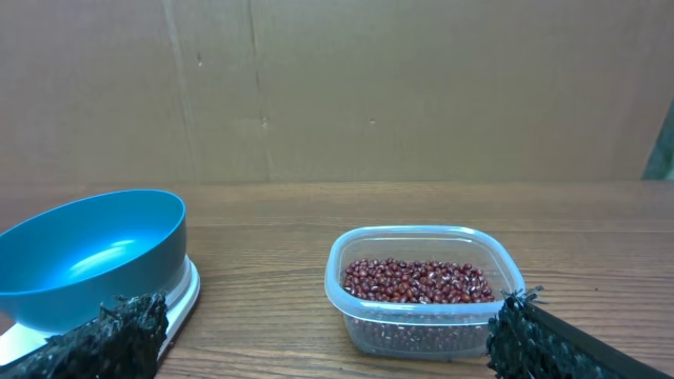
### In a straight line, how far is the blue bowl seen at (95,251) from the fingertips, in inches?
15.1 inches.

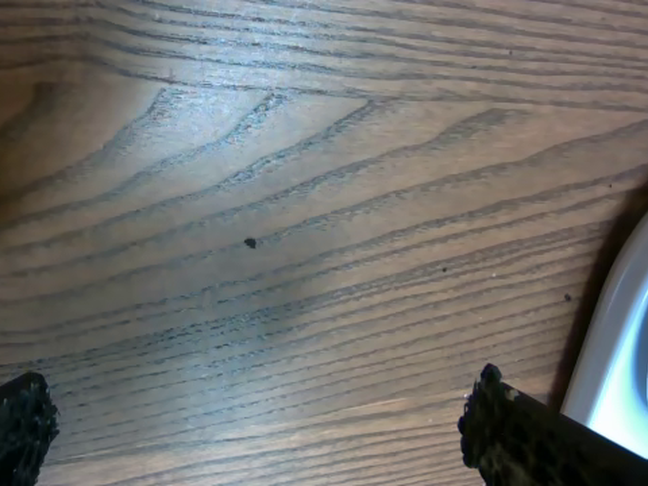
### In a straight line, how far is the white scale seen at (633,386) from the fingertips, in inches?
7.9 inches.

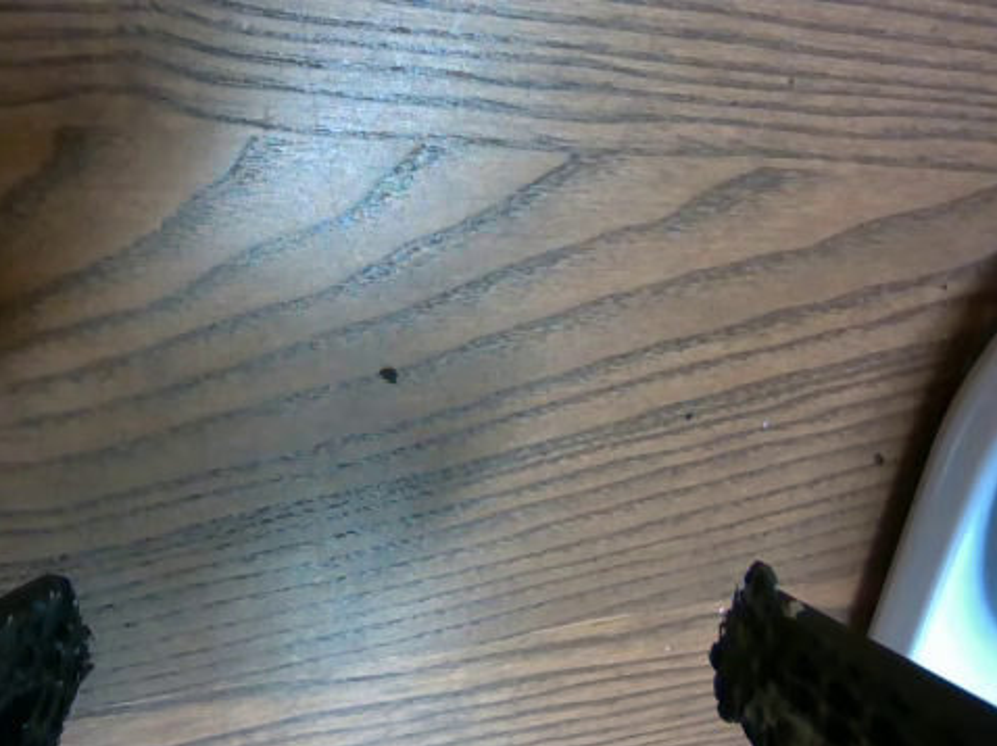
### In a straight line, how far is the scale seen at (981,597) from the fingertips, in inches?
8.0 inches.

